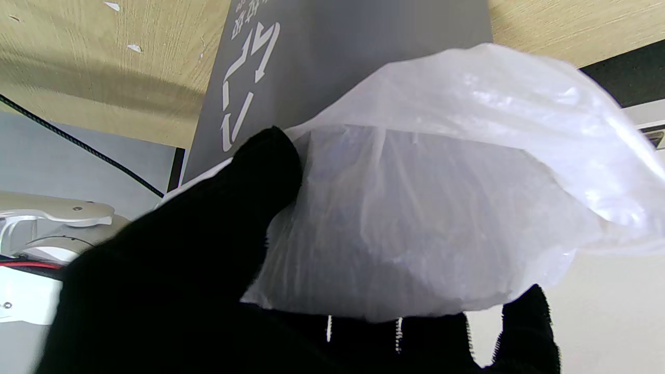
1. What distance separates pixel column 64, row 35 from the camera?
332 mm
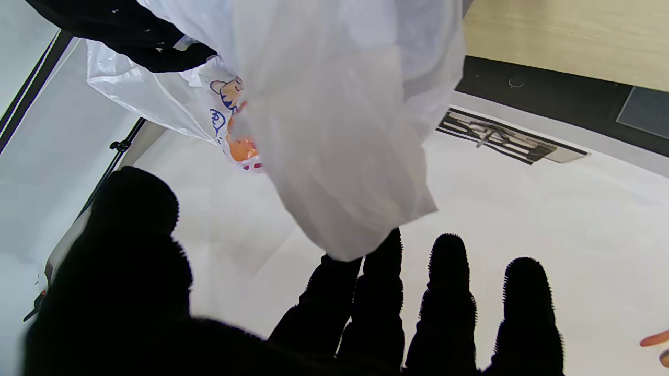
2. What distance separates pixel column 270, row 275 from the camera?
428 mm
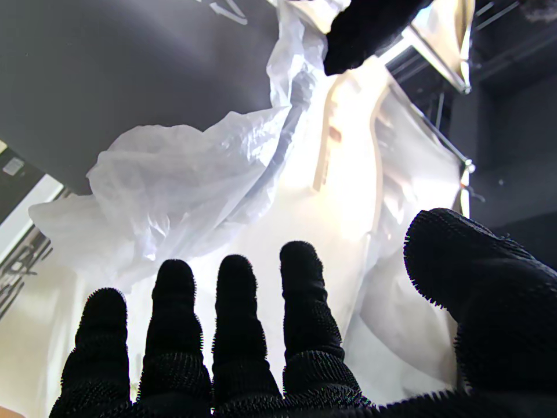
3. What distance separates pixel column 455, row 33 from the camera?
1865 mm
